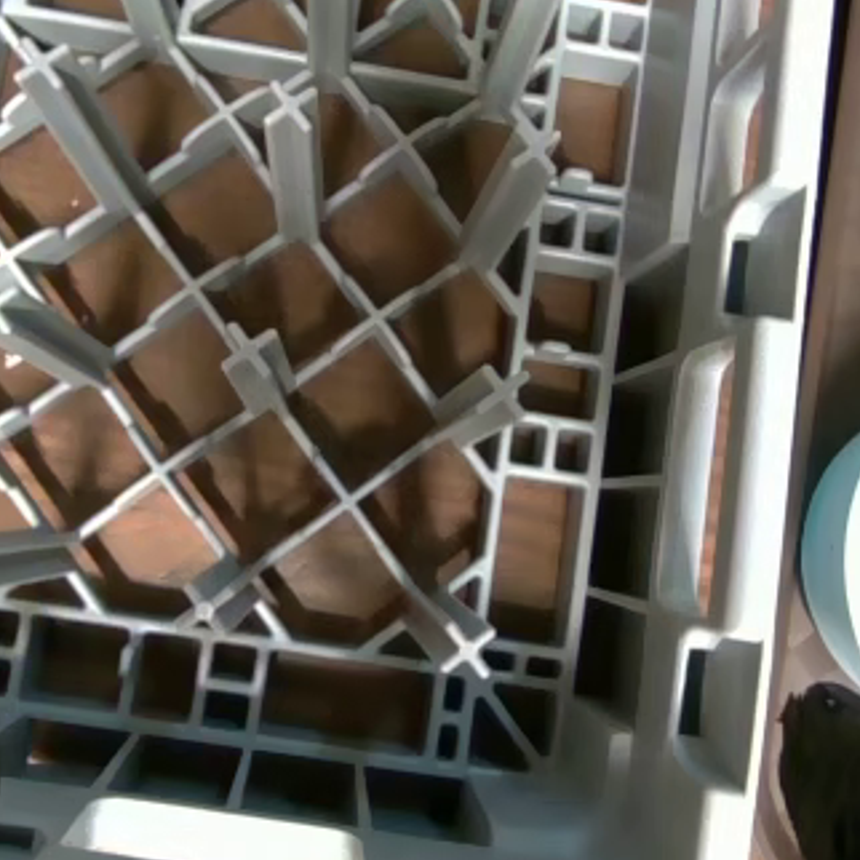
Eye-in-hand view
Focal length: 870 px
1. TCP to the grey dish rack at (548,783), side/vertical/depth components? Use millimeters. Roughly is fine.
48 mm to the right, then 123 mm down, then 102 mm forward
